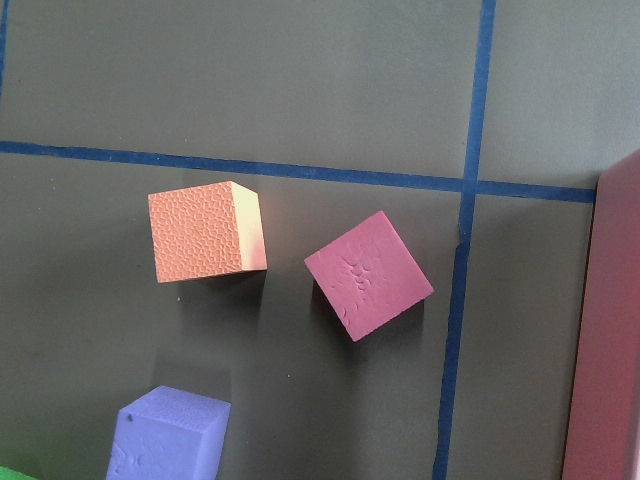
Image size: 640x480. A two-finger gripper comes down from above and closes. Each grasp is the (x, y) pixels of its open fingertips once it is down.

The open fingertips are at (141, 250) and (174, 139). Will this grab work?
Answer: No

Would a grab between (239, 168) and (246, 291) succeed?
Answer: Yes

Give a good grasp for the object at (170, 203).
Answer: [[189, 289], [221, 176]]

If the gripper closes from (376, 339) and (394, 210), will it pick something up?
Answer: Yes

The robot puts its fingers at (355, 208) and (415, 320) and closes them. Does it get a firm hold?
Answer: Yes

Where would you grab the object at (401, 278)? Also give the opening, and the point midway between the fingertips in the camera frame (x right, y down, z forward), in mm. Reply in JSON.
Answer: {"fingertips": [[320, 304], [420, 242]], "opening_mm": 82, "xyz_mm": [34, 25, 321]}

